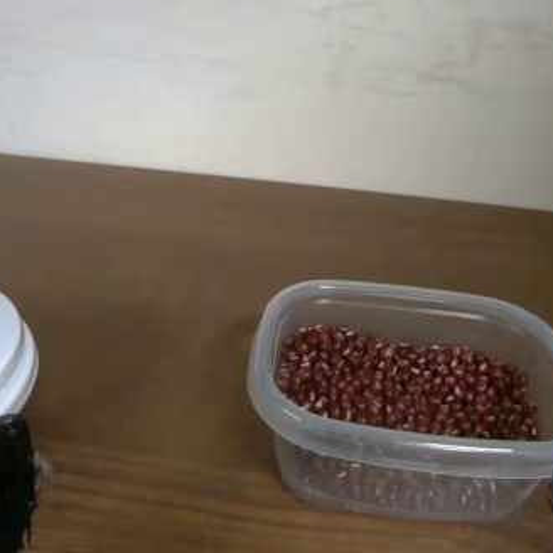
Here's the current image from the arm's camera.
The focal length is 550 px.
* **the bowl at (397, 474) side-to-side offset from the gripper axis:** 4.1 centimeters right
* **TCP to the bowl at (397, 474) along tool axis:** 10.8 centimeters
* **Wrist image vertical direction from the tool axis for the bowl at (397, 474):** down
